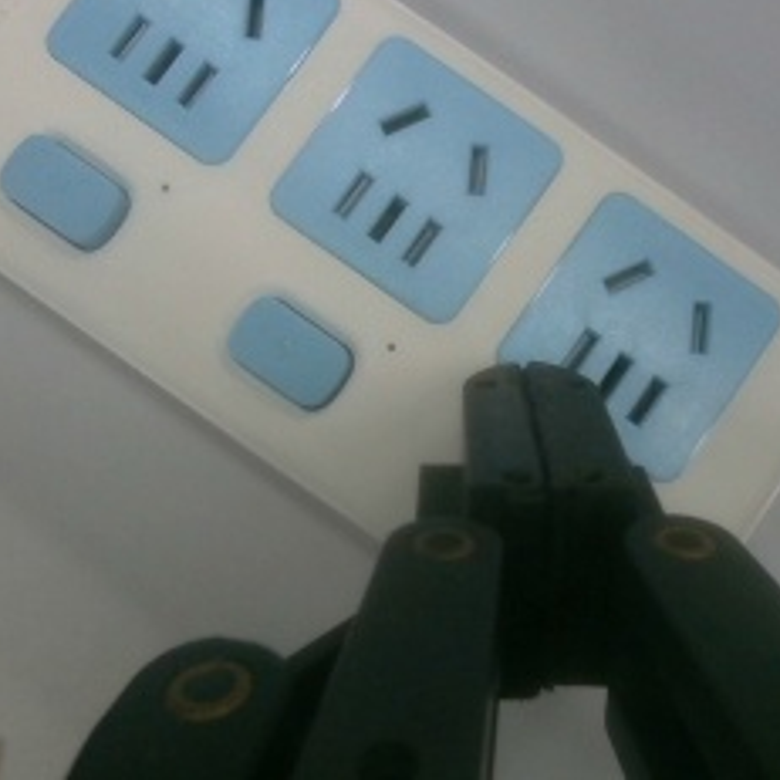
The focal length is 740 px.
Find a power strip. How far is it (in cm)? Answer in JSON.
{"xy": [248, 170], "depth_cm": 11.2}
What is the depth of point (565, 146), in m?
0.11
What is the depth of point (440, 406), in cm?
11.2
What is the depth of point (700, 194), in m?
0.14
